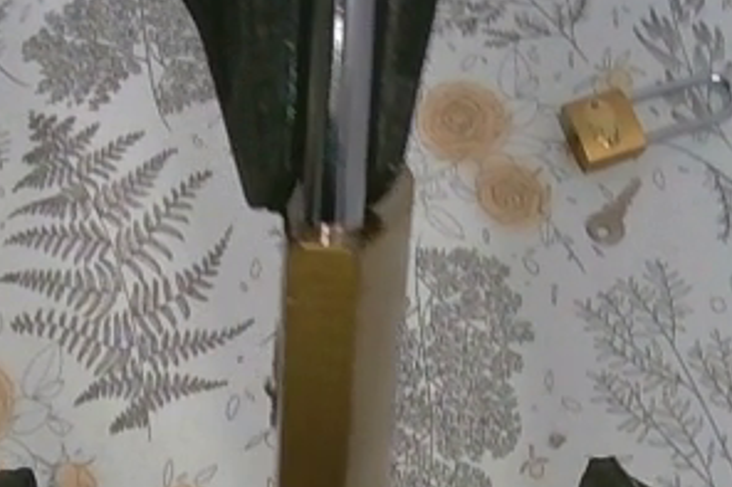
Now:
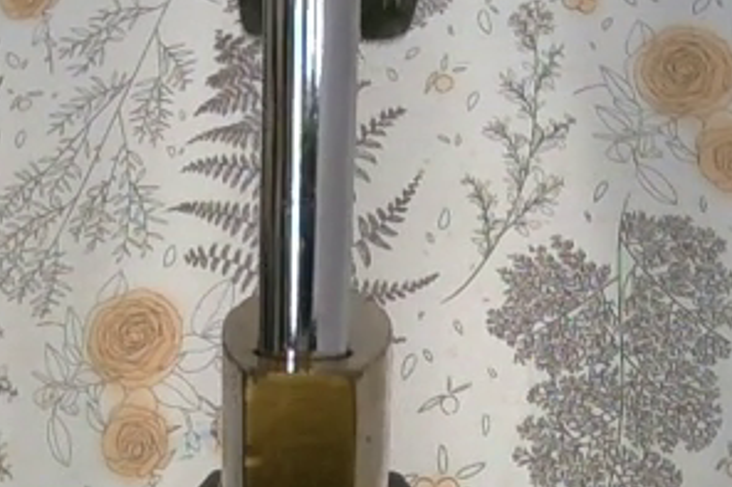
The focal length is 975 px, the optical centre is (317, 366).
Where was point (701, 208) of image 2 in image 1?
[484, 240]
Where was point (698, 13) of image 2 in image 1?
[467, 70]
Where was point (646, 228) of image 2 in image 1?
[439, 262]
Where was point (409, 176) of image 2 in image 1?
[220, 232]
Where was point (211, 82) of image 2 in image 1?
[27, 160]
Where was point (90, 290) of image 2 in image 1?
out of view
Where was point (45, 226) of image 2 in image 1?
out of view
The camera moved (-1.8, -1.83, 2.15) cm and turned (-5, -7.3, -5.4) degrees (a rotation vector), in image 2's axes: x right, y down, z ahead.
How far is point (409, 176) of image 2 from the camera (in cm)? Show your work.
Match in image 1: (220, 232)
Lens distortion: small
With the camera's turn undone = (220, 232) rotated by (5, 7.3, 5.4) degrees = (361, 142)
Shift in x = 361 − 409 = -48 px
Pixels from centre = 361 − 317 = 44 px
Depth = (focal length × move right − pixels from centre × move ahead) ÷ shift = (975 × (-1.8) − 44 × 2.15) ÷ (-48) = (-1755 − 94.6) ÷ (-48) = -1849.6 ÷ (-48) = 38.5 cm
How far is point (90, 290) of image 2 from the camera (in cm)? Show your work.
Match in image 1: out of view, so can't triangulate
Estimated depth ≈ 38.9 cm
